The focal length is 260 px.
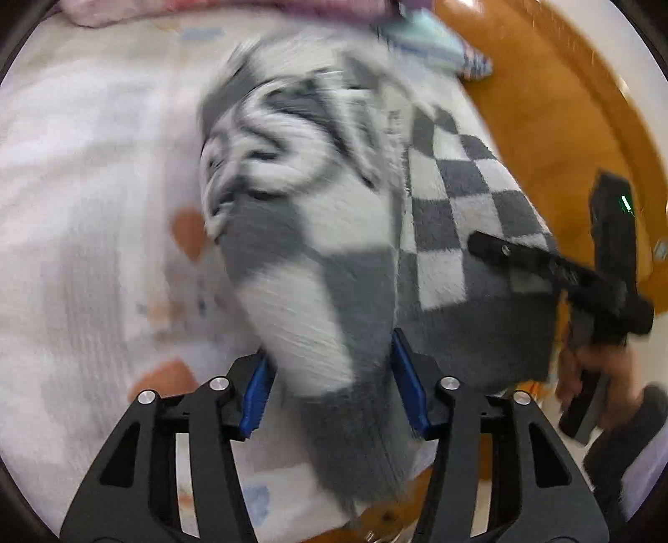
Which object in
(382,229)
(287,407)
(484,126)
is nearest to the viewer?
(382,229)

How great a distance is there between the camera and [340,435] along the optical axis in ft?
0.358

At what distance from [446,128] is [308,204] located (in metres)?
0.232

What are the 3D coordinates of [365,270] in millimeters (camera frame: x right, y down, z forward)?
(15, 0, 114)

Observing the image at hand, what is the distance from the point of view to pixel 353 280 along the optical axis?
11.0 centimetres

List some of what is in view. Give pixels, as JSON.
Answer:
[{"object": "white bedsheet", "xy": [84, 209]}]

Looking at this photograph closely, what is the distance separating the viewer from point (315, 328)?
0.334ft

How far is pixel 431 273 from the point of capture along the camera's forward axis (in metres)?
0.185

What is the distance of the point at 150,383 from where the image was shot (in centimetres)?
13.4

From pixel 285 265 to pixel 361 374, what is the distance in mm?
59

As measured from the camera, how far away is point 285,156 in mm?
100

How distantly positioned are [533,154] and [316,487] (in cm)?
85.2

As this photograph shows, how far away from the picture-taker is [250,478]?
0.496 ft

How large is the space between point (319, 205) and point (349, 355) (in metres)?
0.064

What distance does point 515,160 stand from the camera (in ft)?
1.822

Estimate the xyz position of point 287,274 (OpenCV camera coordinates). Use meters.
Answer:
(-0.017, 0.002, 0.100)

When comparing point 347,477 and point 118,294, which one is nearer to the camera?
point 347,477

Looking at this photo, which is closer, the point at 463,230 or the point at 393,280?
the point at 393,280
